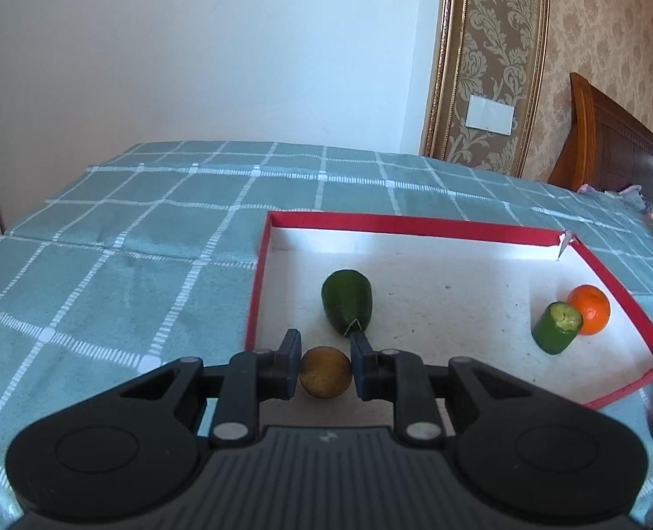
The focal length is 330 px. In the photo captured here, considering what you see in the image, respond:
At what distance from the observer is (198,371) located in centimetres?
8.9

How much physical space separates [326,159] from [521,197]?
32.8 centimetres

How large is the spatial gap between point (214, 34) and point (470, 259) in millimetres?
688

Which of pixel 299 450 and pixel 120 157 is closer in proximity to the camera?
pixel 299 450

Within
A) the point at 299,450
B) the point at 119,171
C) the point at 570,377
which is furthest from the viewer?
the point at 119,171

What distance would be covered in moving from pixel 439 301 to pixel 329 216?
10.7 centimetres

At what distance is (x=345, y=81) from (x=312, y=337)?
2.294 ft

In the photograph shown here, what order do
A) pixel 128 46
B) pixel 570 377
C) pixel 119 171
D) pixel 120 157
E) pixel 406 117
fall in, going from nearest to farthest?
pixel 570 377 → pixel 119 171 → pixel 120 157 → pixel 128 46 → pixel 406 117

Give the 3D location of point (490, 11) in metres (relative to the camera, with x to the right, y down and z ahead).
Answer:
(0.420, -0.645, 0.571)

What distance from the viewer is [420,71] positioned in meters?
0.686

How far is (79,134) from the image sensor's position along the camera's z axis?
22.90 inches

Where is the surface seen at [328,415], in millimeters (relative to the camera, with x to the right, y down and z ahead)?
(1, 73, 148)

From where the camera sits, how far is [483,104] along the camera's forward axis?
2.365 feet

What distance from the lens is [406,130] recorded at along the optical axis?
0.786m

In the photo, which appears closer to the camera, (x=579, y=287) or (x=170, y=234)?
(x=579, y=287)

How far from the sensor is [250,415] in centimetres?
6.8

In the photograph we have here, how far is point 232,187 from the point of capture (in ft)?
1.222

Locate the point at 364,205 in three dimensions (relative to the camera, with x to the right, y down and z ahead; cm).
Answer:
(4.3, -6.7, 36.4)

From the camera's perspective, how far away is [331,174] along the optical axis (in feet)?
1.426

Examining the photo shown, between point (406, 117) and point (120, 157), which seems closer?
point (120, 157)

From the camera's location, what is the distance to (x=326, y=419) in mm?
145

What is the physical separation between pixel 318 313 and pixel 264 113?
636 millimetres

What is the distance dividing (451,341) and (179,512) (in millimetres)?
191
